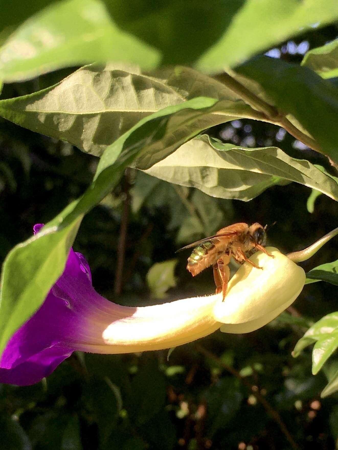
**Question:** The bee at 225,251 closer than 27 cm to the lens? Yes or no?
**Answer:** yes

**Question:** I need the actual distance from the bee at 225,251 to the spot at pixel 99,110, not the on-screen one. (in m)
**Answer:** 0.034 m or so.

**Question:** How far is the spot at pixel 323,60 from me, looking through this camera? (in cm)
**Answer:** Close to 10.9 cm.

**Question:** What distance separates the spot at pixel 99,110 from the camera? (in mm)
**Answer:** Its depth is about 109 mm.

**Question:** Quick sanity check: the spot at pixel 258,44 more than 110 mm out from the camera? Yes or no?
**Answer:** no

